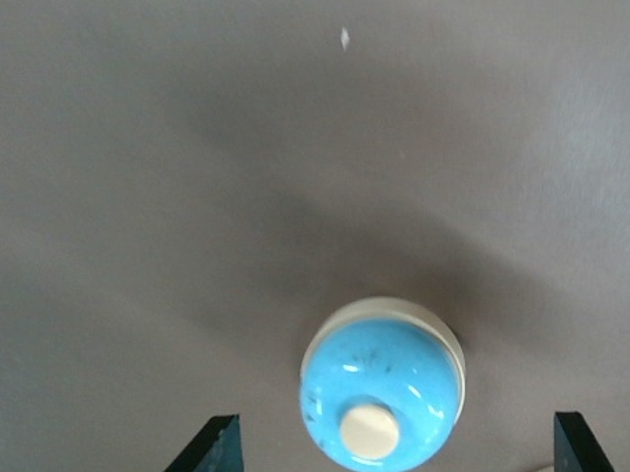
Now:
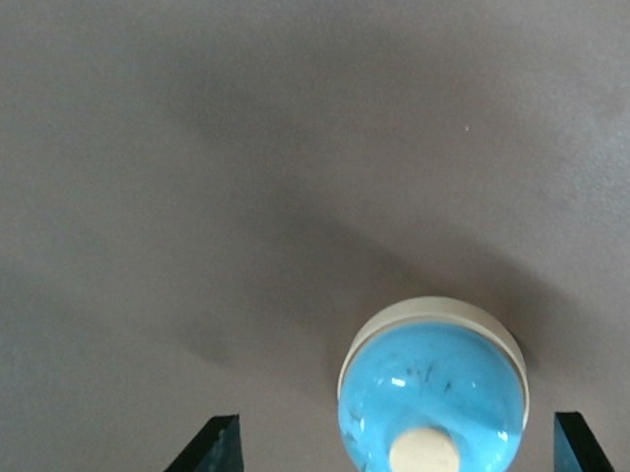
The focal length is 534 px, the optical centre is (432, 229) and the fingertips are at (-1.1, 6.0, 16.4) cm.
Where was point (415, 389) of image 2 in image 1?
[361, 373]
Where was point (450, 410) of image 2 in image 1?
[391, 390]
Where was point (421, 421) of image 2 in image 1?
[366, 400]
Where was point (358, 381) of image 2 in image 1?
[315, 370]
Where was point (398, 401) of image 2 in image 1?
[347, 383]
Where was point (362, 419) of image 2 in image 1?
[318, 400]
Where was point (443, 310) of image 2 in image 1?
[389, 308]
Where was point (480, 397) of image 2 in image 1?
[418, 379]
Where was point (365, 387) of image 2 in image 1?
[320, 374]
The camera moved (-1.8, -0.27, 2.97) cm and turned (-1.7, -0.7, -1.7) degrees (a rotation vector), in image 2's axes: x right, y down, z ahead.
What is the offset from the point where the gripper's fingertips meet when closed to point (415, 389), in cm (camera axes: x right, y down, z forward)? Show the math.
Match in image 1: (361, 373)
Lens distortion: small
With the camera's turn undone = (361, 373) rotated by (1.7, 0.7, 1.7) degrees = (364, 354)
Parallax in x = 364 - 415 = -51 px
Pixels from centre = 364 - 432 = -68 px
Depth = (focal length * move right - pixels from centre * move ahead) / parallax = (534 * (-1.8) - (-68) * 2.97) / (-51) = (-961.2 - (-201.96)) / (-51) = -759.24 / (-51) = 14.9 cm
Right of the camera = (x - centre x) * depth / focal length = (415 - 432) * 14.9 / 534 = -0.5 cm
Down from the camera = (y - centre y) * depth / focal length = (389 - 229) * 14.9 / 534 = 4.5 cm
Offset = (right, down, depth) - fingertips = (-0.5, 4.5, 14.9) - (-1.1, 6.0, 16.4) = (0.6, -1.5, -1.5) cm
Is that point where the fingertips would close? maybe
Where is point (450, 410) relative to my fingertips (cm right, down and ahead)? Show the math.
Match in image 1: (391, 390)
Lens distortion: small
With the camera's turn undone = (391, 390) rotated by (1.7, 0.7, 1.7) degrees = (393, 372)
Parallax in x = 393 - 450 = -57 px
Pixels from centre = 393 - 432 = -39 px
Depth = (focal length * move right - pixels from centre * move ahead) / parallax = (534 * (-1.8) - (-39) * 2.97) / (-57) = (-961.2 - (-115.83)) / (-57) = -845.37 / (-57) = 14.8 cm
Right of the camera = (x - centre x) * depth / focal length = (450 - 432) * 14.8 / 534 = 0.5 cm
Down from the camera = (y - centre y) * depth / focal length = (410 - 229) * 14.8 / 534 = 5.0 cm
Offset = (right, down, depth) - fingertips = (0.5, 5.0, 14.8) - (-1.1, 6.0, 16.4) = (1.6, -1.0, -1.6) cm
Is that point where the fingertips would close? maybe
